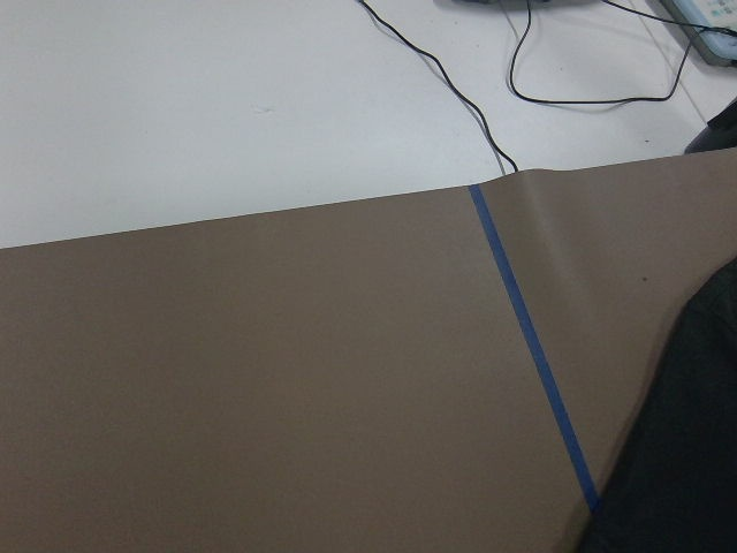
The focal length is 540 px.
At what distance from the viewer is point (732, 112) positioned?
57.8 centimetres

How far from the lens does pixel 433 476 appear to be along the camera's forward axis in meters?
0.365

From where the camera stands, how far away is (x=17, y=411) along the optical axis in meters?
0.348

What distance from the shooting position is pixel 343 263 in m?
0.425

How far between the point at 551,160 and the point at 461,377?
354 mm

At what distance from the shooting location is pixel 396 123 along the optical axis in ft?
2.057

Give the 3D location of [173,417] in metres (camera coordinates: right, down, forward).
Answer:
(-0.131, 0.093, 0.360)

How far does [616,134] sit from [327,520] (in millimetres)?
577

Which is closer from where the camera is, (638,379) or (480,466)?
(480,466)

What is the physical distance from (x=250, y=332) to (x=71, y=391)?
0.123 metres

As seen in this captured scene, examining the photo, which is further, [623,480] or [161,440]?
[623,480]

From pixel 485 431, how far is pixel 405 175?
1.024 ft

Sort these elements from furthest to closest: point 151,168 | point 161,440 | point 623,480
point 151,168 → point 623,480 → point 161,440

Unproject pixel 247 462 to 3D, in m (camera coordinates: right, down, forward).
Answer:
(-0.081, 0.121, 0.354)

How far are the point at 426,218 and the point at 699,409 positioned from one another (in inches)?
10.12

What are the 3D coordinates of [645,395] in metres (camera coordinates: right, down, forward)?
(0.212, 0.089, 0.411)

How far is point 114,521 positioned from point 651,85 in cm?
77.7

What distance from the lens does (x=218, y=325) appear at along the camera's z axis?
0.390 meters

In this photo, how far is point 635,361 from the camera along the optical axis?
422 millimetres

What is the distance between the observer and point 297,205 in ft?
1.836

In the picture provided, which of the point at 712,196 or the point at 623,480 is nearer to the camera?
the point at 623,480

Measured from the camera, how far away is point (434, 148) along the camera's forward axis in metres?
0.619

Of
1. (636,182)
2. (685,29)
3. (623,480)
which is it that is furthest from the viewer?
(685,29)
